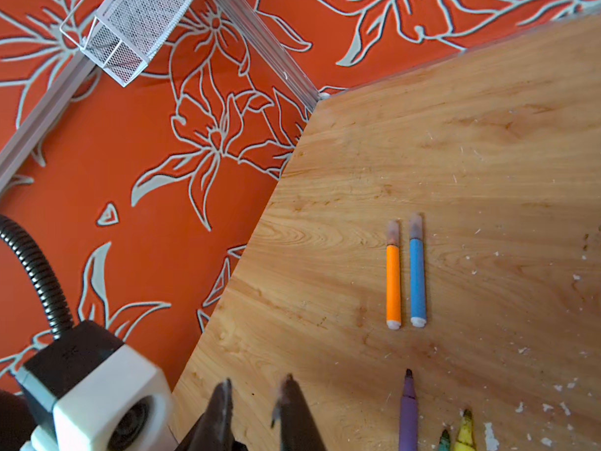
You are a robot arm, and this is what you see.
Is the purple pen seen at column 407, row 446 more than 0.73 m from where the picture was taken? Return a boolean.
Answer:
false
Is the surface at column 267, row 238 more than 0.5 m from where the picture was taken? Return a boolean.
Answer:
true
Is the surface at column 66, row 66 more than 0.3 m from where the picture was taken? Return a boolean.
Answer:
true
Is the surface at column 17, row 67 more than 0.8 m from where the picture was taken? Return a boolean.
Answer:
false
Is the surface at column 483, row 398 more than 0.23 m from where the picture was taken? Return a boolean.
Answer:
true
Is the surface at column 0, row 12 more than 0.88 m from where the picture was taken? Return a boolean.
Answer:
false
